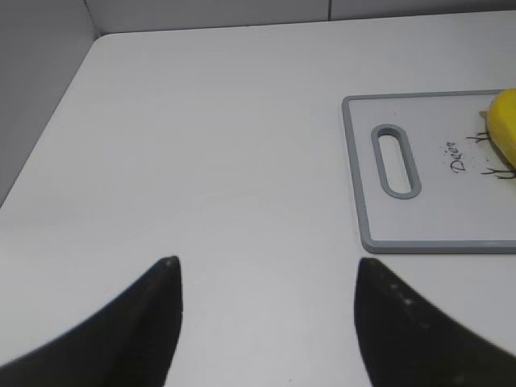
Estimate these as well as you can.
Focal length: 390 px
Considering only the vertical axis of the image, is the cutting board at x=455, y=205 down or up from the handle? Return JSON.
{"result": "down"}
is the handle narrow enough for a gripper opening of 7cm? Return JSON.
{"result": true}
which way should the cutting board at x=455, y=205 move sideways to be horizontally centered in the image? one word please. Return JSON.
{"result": "left"}
